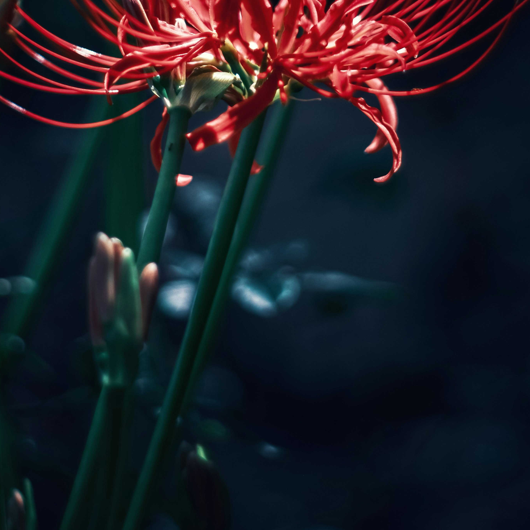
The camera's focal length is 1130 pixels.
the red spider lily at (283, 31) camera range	33.8 centimeters
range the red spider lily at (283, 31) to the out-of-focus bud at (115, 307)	9.6 centimeters
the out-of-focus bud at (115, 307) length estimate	4.5 centimeters
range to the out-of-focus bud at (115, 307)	33.6 centimeters
